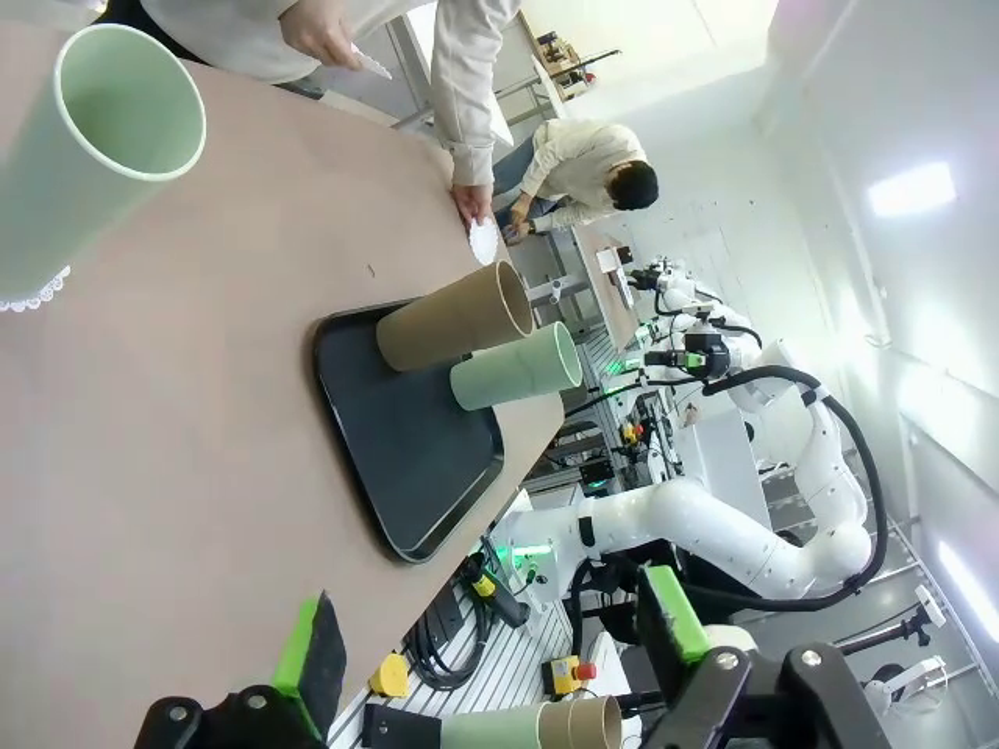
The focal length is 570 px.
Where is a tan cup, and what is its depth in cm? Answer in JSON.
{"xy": [479, 312], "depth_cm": 55.2}
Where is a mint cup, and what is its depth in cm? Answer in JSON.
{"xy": [113, 131], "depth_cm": 23.1}
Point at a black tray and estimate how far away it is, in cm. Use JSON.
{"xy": [425, 456], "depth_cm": 64.0}
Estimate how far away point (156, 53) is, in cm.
20.4
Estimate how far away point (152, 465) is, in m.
0.317
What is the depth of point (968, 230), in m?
2.095
